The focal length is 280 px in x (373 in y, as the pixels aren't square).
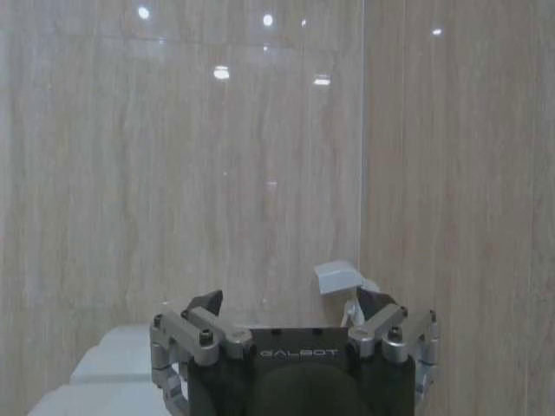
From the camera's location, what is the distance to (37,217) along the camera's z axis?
2.617ft

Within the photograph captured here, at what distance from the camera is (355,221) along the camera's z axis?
2.815 feet

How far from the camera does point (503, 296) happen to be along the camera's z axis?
350 millimetres

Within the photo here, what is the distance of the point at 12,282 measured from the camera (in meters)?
0.79

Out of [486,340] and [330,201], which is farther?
[330,201]

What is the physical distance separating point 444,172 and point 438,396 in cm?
28.3

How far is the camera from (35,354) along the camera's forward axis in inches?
31.29

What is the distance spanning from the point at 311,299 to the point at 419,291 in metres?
0.37

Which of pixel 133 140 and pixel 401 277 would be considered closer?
pixel 401 277

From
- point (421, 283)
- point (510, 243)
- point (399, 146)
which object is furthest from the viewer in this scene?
point (399, 146)

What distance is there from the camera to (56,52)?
802mm

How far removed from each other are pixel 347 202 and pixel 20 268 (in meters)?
0.96

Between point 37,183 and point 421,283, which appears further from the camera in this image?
point 37,183

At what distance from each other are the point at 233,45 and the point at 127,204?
1.527 feet

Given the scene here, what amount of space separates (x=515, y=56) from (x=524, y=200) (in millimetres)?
134

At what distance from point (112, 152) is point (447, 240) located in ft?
2.80

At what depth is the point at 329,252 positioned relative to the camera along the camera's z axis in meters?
0.85

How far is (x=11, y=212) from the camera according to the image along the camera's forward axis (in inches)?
31.25

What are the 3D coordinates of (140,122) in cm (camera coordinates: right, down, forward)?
(-40.6, -18.8, 81.2)

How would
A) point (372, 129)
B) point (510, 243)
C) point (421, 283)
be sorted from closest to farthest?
1. point (510, 243)
2. point (421, 283)
3. point (372, 129)

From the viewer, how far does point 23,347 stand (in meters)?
0.79

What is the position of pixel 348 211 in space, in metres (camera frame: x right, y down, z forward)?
(0.204, 0.006, 0.856)

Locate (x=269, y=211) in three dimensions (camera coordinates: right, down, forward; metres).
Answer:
(-0.035, 0.004, 0.841)
